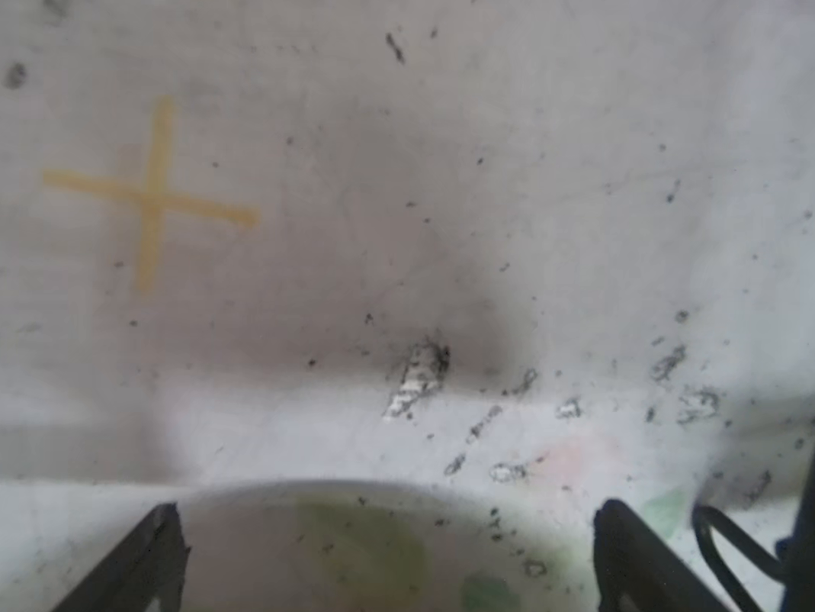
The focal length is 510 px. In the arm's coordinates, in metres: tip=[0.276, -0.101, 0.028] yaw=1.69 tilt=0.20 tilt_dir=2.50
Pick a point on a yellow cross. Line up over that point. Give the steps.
Yellow cross: pixel (152, 193)
Where the gripper would land: (375, 465)
Offset right in the picture ≈ -0.036 m
Offset up in the picture ≈ 0.059 m
Picture right, in the arm's axes = (cos(yaw), sin(yaw)) = (cos(1.69), sin(1.69)) = (-0.119, 0.993)
Picture up, in the arm's axes = (-sin(yaw), cos(yaw)) = (-0.993, -0.119)
Move = offset right · picture right + offset up · picture up = -0.036 · (-0.119, 0.993) + 0.059 · (-0.993, -0.119) = (-0.054, -0.043) m
Goal = tip + move = (0.276, -0.101) + (-0.054, -0.043) = (0.222, -0.144) m
Distance to move = √((-0.054)² + (-0.043)²) = 0.069 m
Lined up before the move (within 0.02 m)? 0.069 ≥ 0.02, so no
